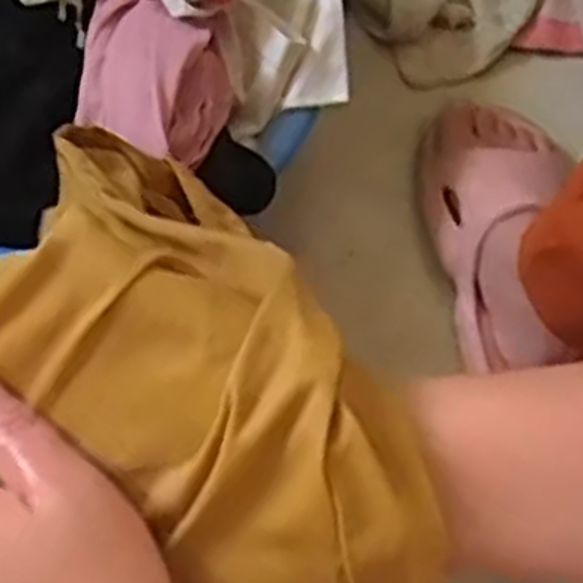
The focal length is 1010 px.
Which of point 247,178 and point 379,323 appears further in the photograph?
point 379,323

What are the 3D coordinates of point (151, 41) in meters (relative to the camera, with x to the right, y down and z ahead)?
(-0.085, -0.151, 0.604)

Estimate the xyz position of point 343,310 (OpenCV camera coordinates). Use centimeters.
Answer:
(3.7, 1.3, 73.8)

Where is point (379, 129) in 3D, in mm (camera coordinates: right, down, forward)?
(65, -122, 773)

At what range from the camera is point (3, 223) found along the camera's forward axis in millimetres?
615

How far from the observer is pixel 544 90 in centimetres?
82.2

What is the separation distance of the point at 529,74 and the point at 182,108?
35.3 centimetres

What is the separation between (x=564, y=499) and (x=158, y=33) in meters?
0.41

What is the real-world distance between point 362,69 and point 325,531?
22.41 inches

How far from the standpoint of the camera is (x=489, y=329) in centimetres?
69.9

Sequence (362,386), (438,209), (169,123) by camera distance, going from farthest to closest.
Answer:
(438,209) → (169,123) → (362,386)

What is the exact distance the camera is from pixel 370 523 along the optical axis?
272 millimetres

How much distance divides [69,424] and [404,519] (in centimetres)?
10.1

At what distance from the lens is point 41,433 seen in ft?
0.96

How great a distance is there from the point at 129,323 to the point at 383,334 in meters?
0.47

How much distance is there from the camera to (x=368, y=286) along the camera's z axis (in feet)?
2.44

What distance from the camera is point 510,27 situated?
0.81 meters

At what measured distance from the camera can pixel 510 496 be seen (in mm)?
291

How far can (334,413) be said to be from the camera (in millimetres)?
270

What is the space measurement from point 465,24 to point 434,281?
22.4 cm

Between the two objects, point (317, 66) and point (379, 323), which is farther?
point (379, 323)

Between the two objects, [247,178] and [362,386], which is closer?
[362,386]

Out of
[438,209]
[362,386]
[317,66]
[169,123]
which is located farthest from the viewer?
[438,209]
